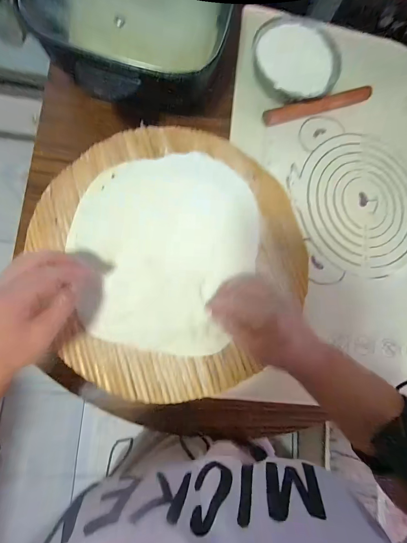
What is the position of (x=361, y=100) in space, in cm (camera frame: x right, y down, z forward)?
(32.1, -34.8, 53.8)

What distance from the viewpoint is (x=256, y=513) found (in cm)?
21.4

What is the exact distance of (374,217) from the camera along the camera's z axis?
1.711 feet

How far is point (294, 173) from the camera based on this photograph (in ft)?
1.694

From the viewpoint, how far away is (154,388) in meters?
0.329

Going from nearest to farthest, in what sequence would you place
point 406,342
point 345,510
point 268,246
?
point 345,510 → point 268,246 → point 406,342

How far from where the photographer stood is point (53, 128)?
45.8cm

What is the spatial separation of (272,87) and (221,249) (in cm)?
38.3

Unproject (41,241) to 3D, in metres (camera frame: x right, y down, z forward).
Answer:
(-0.203, -0.038, 0.331)

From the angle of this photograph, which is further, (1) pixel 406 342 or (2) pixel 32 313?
(1) pixel 406 342

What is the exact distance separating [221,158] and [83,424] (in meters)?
1.122

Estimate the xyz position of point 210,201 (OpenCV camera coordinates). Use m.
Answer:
(0.009, -0.090, 0.342)

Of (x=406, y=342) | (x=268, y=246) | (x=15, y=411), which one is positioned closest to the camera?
(x=268, y=246)

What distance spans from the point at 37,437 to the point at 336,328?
1163mm

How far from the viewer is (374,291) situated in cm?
50.3

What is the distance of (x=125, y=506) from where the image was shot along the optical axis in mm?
218

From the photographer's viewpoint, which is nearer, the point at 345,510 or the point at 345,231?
the point at 345,510

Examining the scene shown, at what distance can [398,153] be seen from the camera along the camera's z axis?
57.2cm

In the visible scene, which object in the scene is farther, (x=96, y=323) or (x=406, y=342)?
(x=406, y=342)

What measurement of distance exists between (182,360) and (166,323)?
5.3 centimetres

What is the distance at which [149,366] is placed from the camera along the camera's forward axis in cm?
33.2

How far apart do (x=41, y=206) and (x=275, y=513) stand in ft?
1.327

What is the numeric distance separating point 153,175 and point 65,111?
0.244 m
